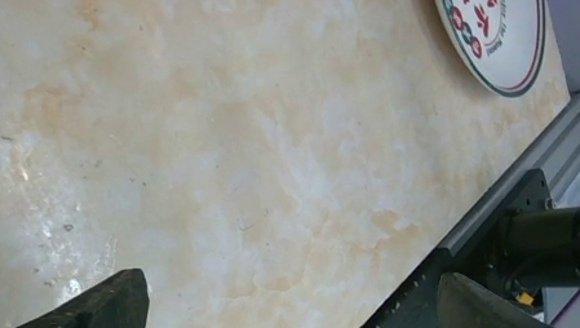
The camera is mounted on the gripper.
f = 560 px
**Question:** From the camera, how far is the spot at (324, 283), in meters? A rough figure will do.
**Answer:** Around 0.31m

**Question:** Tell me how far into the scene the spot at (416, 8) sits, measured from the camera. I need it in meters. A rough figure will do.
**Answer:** Around 0.42m

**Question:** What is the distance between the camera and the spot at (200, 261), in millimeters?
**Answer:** Around 253mm

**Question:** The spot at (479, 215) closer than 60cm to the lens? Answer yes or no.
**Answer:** Yes

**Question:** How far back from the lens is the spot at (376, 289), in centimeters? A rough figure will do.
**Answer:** Around 34cm

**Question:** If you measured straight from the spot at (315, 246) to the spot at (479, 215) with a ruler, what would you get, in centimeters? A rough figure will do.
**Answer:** Around 19cm

